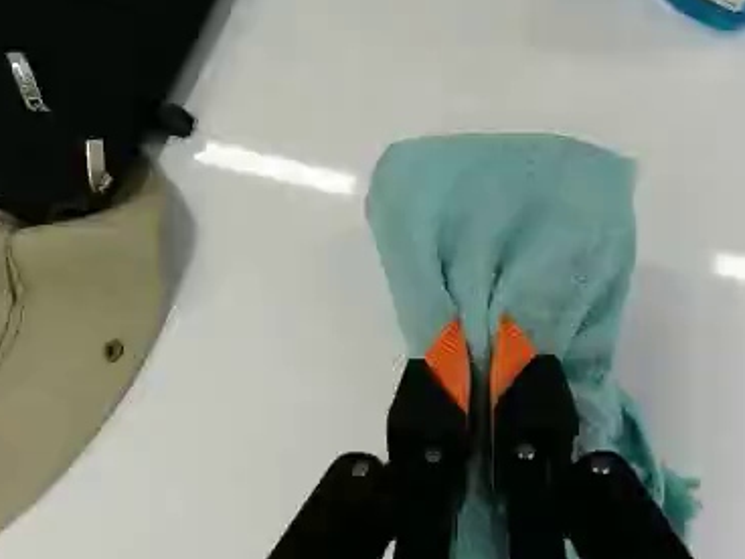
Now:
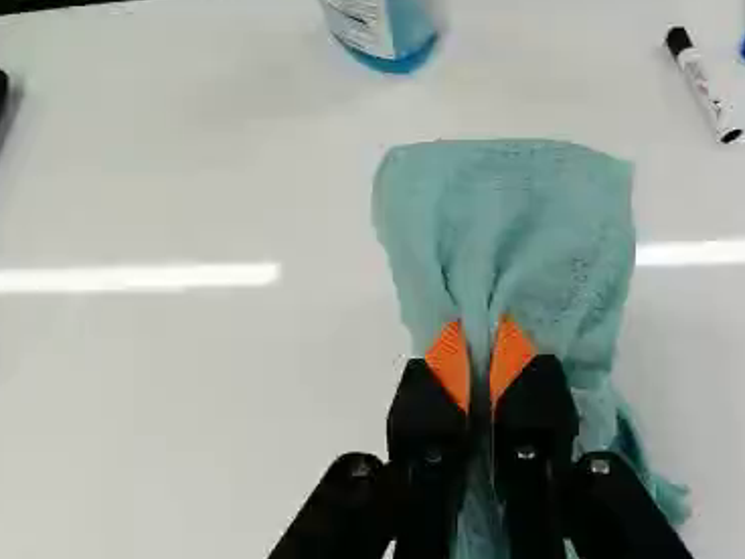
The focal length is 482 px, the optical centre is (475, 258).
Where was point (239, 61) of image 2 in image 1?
out of view
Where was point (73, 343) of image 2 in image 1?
[298, 274]
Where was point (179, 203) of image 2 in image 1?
[435, 132]
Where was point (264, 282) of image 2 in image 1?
hidden
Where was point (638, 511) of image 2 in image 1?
on the gripper
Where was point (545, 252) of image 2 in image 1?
moved
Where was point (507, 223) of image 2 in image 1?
moved
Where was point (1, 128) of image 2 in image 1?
out of view
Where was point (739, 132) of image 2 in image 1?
out of view
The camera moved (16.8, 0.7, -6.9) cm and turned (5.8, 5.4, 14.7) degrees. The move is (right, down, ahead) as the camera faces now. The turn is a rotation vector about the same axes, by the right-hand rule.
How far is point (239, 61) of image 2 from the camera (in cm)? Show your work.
Same point in image 1: out of view, so can't triangulate
Estimated depth ≈ 44.7 cm
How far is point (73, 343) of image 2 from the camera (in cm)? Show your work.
Same point in image 1: (298, 274)
Lens distortion: small
Without the rotation = (298, 274) rotated by (-5.8, -5.4, -14.7) degrees = (259, 377)
Shift in x = 259 - 73 = 186 px
Pixels from centre = 259 - 475 = -216 px
Depth = (focal length · move right - pixels from centre · move ahead) / shift = (482 · 16.8 - (-216) · (-6.9)) / 186 = (8097.6 - 1490.4) / 186 = 6607.2 / 186 = 35.5 cm
